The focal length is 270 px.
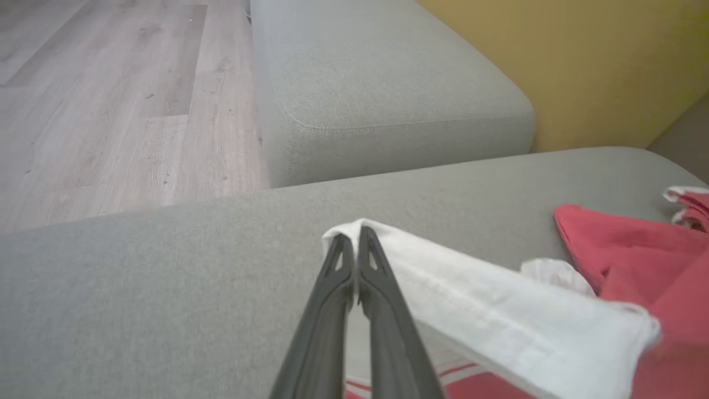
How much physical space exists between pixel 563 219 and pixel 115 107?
1.313 metres

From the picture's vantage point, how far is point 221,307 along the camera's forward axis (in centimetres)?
21.1

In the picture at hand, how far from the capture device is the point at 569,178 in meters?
0.367

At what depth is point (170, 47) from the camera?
49.11 inches

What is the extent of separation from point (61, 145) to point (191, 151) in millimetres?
399

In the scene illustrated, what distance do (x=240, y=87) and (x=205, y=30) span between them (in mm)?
657

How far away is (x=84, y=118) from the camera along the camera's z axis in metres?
0.878

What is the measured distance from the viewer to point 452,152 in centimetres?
52.3

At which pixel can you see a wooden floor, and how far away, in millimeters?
[111, 111], 913 millimeters

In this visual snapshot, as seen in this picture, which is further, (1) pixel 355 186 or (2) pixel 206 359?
(1) pixel 355 186

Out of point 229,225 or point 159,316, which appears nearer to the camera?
point 159,316

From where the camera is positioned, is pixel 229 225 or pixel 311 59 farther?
pixel 311 59

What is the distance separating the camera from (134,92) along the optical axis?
0.993 metres

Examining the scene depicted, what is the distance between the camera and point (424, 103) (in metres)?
0.491

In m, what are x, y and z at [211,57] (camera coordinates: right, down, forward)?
(-0.659, -0.708, 1.222)

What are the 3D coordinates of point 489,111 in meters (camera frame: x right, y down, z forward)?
(0.263, -0.194, 0.521)

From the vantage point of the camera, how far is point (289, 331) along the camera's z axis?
0.664 feet

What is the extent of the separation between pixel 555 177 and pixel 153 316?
479 millimetres
